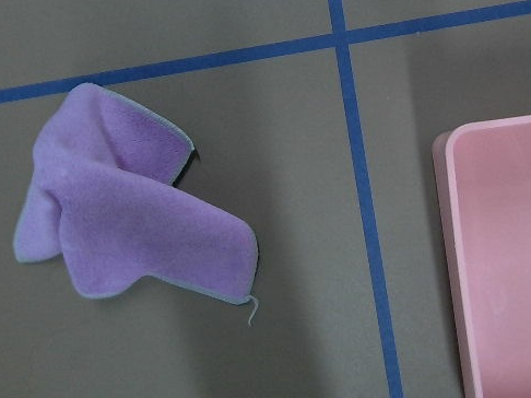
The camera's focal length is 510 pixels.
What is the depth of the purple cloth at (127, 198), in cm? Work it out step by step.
Real size: about 14.3 cm
Opposite edges: (32, 178), (247, 225)
Size in the image = sqrt((247 - 32)^2 + (225 - 178)^2) = 220 px
Depth = focal length * real size / size in the image = 510 * 14.3 / 220 = 33.1 cm
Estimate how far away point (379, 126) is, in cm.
37.4
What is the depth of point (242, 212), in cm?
38.1
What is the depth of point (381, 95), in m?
0.373
